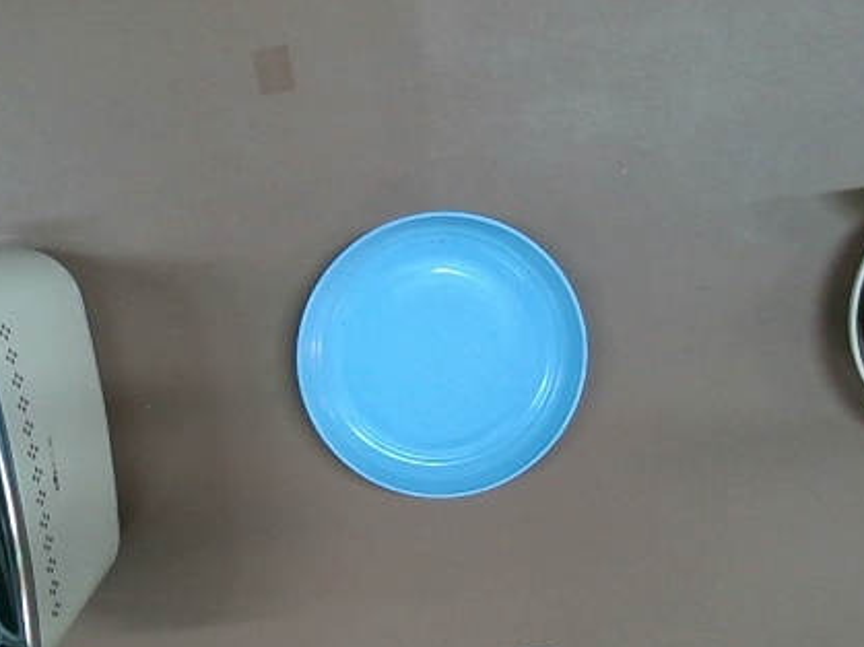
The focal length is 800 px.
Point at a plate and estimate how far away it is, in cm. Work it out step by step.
Location: (444, 338)
Edge pixels: (297, 355), (586, 355)
Span in the image = 586 − 297 = 289 px
Actual span ≈ 19.9 cm
Depth = focal length × actual span ÷ span in the image = 800 × 19.9 ÷ 289 = 55.1 cm
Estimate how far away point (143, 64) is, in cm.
53.6
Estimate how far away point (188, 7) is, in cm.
53.0
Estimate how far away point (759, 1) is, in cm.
52.9
